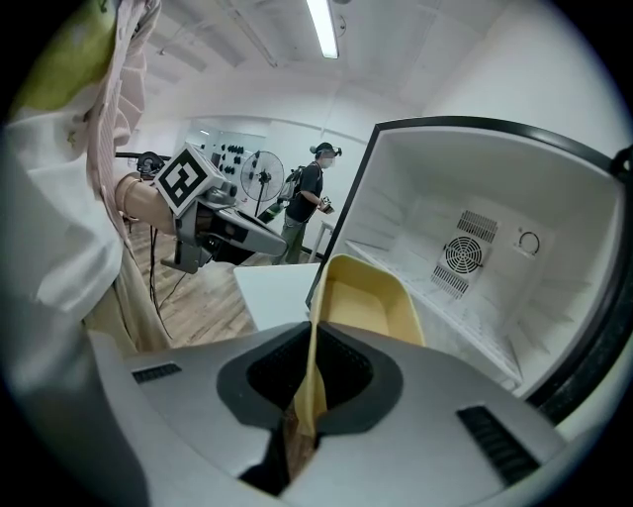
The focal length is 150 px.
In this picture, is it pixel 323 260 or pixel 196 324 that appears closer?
pixel 323 260

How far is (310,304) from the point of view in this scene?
37.8 centimetres

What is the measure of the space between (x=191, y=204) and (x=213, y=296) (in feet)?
4.31

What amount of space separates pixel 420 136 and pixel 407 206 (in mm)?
204

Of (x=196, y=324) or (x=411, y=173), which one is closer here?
(x=411, y=173)

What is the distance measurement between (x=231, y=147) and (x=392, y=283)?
5346 mm

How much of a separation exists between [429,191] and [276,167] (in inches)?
91.78

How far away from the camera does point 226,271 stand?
144.9 centimetres

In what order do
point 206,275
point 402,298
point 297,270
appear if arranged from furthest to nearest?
point 206,275
point 297,270
point 402,298

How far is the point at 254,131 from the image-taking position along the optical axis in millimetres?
2872

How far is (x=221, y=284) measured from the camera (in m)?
1.28

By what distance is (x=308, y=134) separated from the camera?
2.16 meters

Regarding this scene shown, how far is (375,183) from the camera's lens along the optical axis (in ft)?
0.92

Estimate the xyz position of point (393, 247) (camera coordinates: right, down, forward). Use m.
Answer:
(0.219, -0.008, 0.399)

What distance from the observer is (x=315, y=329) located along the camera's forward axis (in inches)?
4.07

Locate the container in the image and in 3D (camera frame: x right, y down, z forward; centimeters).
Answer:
(372, 303), at (6.9, 6.6, 17.2)

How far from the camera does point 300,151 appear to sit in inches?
89.50

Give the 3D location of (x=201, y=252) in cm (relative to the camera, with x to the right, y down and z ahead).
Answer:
(-15.9, 0.3, 17.6)
